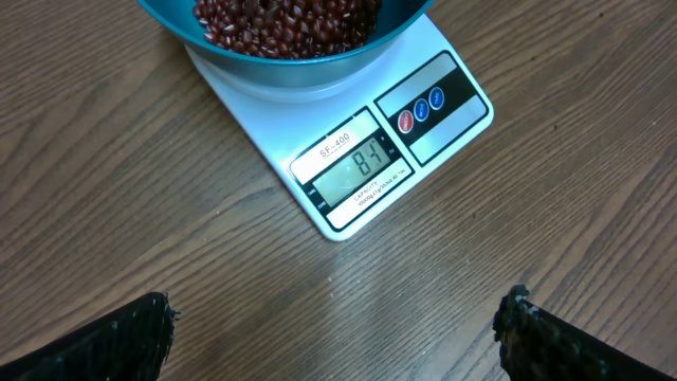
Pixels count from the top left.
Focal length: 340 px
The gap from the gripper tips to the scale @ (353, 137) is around 14.8 cm.
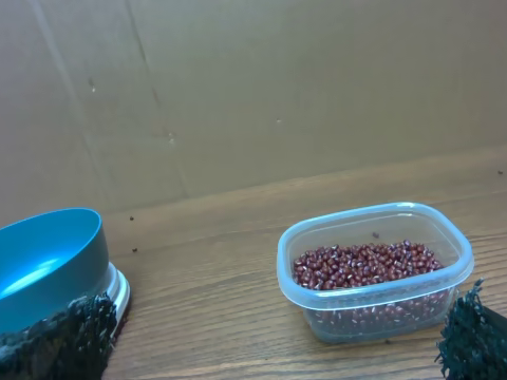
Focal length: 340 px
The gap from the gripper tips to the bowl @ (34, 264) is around 42.7 cm.
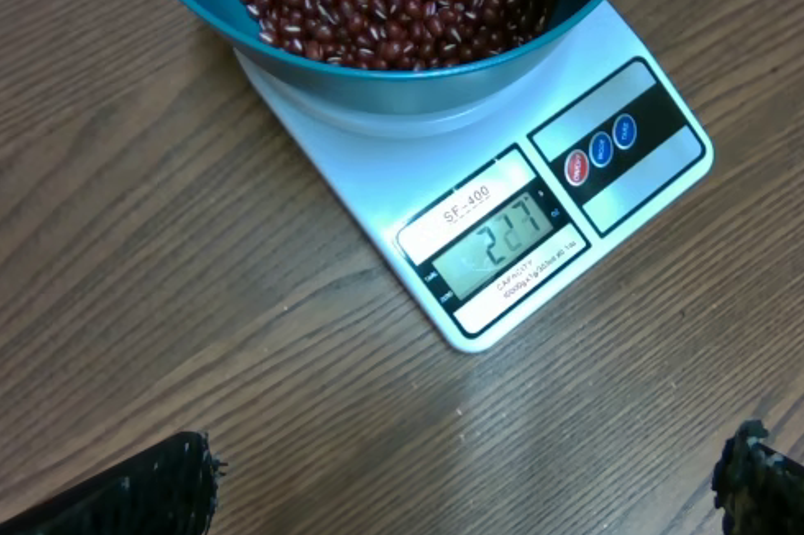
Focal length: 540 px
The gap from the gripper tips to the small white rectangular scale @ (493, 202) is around 14.7 cm.
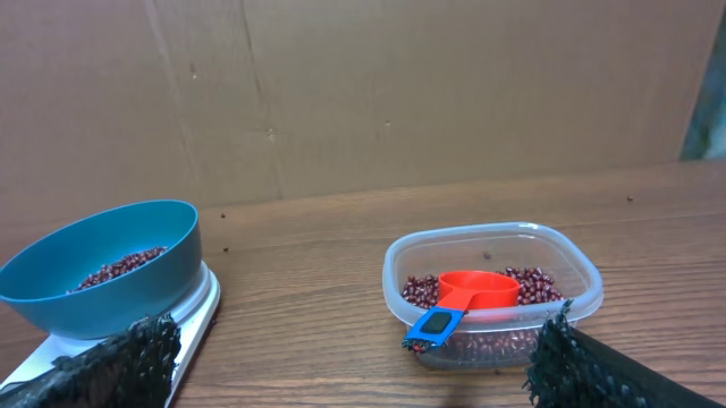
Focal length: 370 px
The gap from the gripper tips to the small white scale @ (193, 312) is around 31.5 cm.
